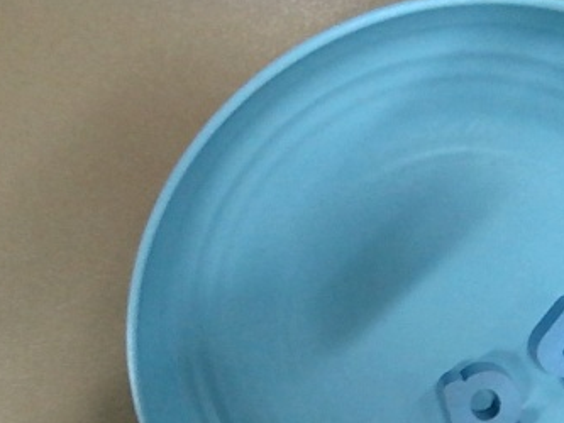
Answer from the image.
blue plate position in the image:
(207, 405)
